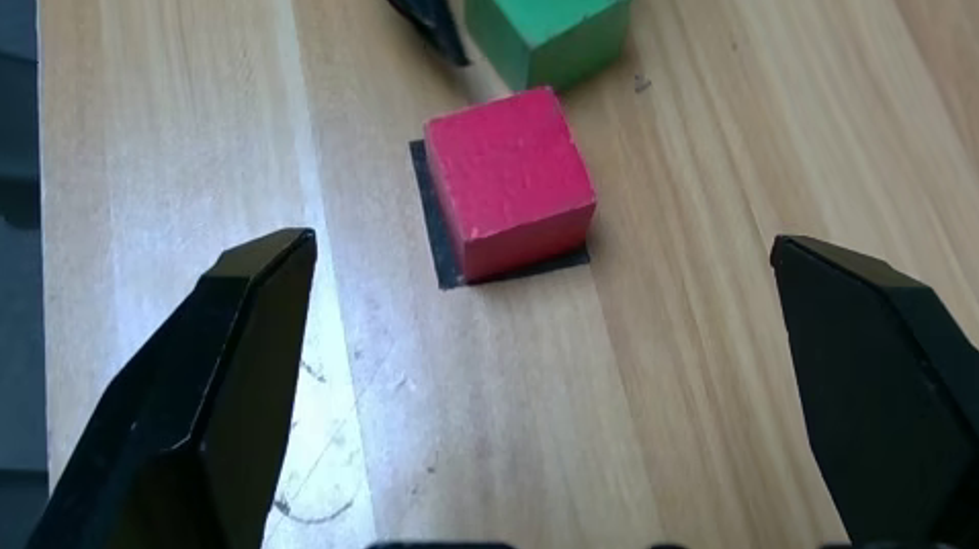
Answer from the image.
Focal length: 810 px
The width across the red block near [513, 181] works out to 44 millimeters.
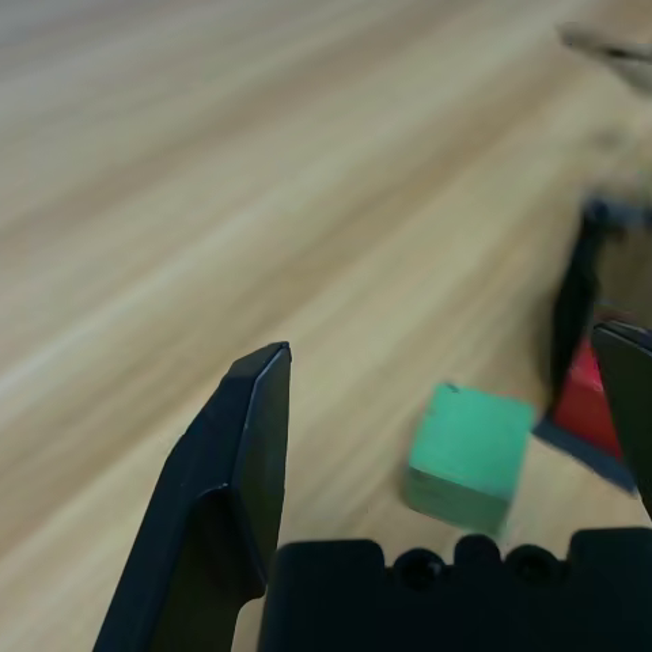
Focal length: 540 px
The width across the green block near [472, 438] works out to 40 millimeters.
